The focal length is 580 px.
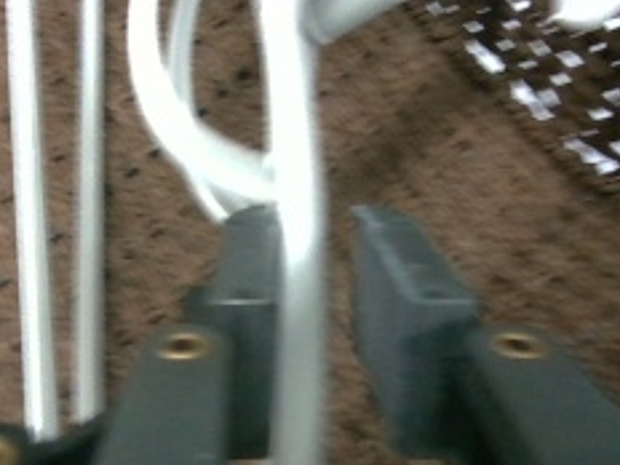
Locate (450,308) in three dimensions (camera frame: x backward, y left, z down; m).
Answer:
(-0.077, -0.018, 0.010)

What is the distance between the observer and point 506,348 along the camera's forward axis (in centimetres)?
7.3

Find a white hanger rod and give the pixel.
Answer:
(297,228)

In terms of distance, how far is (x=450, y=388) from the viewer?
0.257 feet

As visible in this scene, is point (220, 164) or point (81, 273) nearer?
point (220, 164)

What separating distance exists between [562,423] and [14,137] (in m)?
0.215

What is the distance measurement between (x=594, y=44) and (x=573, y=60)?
0.034 ft

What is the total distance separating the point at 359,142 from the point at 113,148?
0.092m

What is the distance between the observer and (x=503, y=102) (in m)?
0.217

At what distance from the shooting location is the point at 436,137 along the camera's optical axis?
0.215 m

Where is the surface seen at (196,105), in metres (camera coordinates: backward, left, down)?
(-0.219, 0.044, -0.049)

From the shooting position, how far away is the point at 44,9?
0.746ft

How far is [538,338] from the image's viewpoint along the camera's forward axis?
0.242ft

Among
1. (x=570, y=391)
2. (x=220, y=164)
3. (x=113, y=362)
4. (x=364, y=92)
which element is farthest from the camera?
(x=364, y=92)

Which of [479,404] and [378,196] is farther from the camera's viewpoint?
[378,196]

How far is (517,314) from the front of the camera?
0.656 feet

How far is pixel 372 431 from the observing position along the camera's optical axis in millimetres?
192
